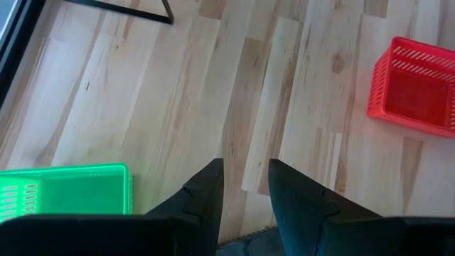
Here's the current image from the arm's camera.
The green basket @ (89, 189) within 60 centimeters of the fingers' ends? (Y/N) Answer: Y.
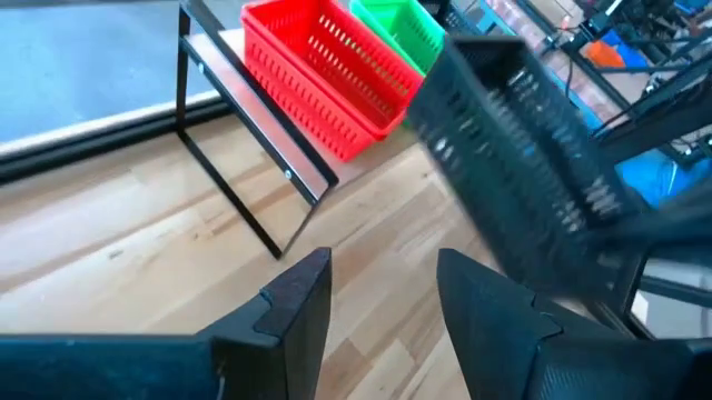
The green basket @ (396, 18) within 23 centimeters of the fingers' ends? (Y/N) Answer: N.
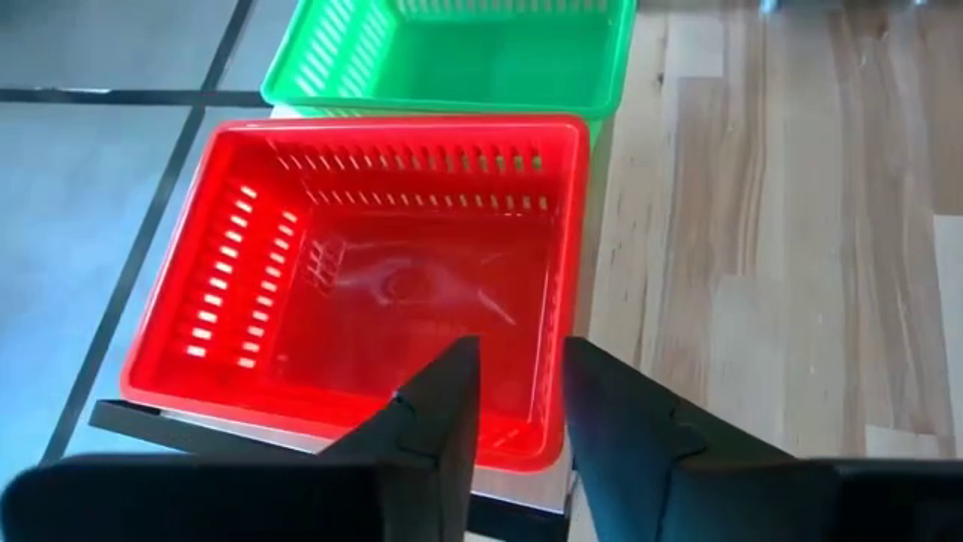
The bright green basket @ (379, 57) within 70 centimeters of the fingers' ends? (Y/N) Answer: Y.
